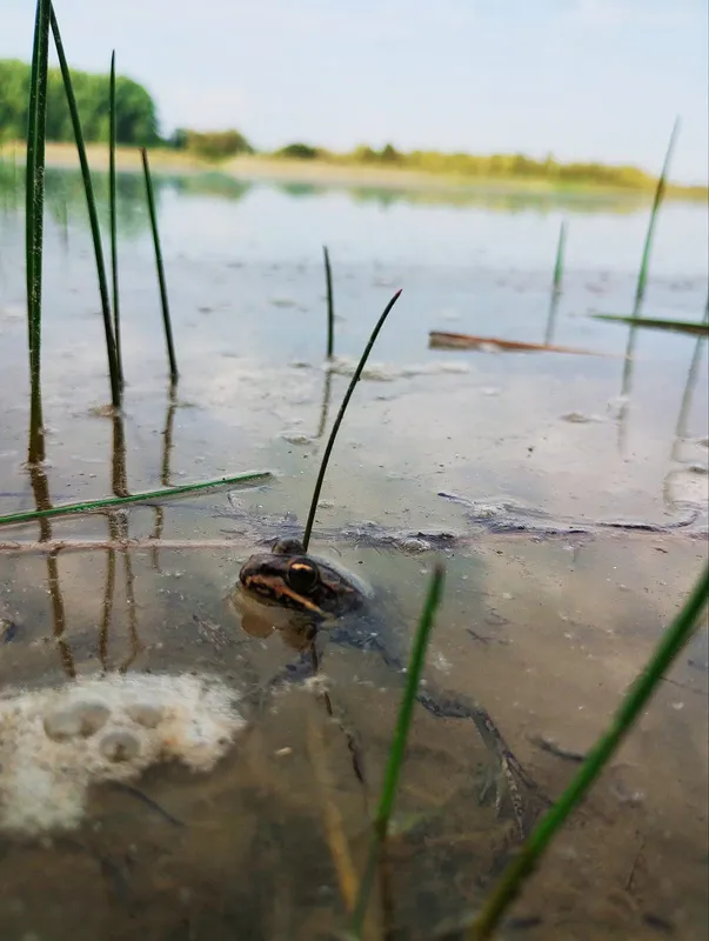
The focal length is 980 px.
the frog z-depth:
21.3 cm.
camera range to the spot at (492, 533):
26.0 cm.
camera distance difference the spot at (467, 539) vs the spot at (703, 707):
5.7 cm.
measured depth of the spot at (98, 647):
20.3 cm.
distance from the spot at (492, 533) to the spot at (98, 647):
10.8 cm.
